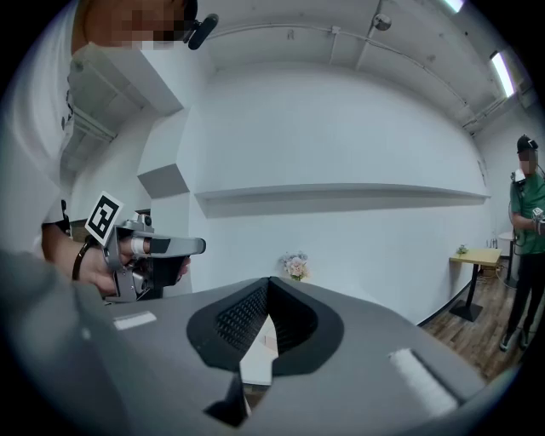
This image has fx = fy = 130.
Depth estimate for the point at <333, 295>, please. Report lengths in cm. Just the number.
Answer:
7.3
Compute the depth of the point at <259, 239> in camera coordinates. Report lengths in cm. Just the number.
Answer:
89.7
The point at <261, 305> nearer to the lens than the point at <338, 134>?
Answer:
yes
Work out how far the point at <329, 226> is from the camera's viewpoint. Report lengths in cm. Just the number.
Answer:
86.7
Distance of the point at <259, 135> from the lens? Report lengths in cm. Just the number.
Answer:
80.4
